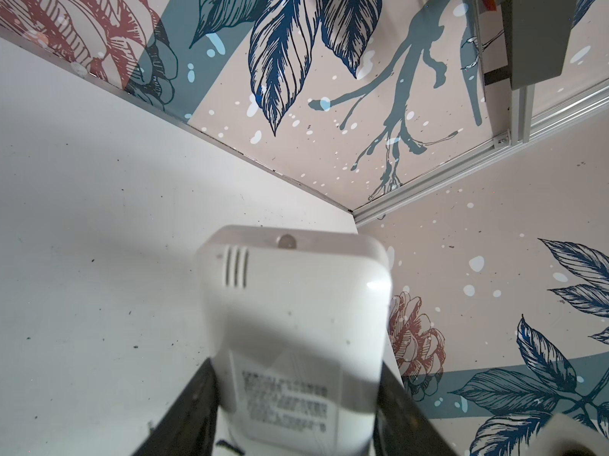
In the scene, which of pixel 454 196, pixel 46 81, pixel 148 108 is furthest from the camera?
pixel 454 196

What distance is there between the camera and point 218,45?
0.317 meters

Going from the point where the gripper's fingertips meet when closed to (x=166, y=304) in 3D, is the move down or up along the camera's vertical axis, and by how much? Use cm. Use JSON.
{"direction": "down", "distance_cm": 2.3}

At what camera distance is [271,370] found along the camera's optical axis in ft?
0.240

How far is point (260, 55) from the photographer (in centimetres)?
34.3

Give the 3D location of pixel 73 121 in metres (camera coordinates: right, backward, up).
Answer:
(-0.230, -0.242, 0.099)

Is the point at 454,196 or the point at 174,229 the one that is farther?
the point at 454,196

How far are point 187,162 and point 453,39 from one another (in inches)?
16.84

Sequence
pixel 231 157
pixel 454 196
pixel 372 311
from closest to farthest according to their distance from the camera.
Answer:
1. pixel 372 311
2. pixel 231 157
3. pixel 454 196

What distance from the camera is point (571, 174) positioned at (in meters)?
0.554

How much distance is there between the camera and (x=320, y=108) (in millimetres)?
448

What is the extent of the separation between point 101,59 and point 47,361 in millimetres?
306

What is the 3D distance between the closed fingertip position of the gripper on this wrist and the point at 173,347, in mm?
200

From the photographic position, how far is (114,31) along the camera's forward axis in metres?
0.273

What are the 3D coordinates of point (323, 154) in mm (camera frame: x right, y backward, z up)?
(39, -553, 149)

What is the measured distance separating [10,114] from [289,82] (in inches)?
12.45

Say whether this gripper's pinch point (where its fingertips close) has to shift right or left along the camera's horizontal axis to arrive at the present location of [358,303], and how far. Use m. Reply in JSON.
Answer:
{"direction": "right", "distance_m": 0.019}

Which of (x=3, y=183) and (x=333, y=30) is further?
(x=333, y=30)

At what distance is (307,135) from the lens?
495 millimetres

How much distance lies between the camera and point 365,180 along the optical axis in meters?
0.684

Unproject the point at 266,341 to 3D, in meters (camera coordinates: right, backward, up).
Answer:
(-0.011, -0.070, -0.029)

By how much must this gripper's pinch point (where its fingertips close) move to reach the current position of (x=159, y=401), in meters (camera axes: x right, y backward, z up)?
(-0.120, -0.123, -0.091)

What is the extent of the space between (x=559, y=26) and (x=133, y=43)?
16.24 inches

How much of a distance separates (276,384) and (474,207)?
0.718 metres

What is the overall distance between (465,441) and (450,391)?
8.9 centimetres

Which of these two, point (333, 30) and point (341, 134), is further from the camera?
point (341, 134)

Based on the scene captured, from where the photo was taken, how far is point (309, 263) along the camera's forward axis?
6.4 cm
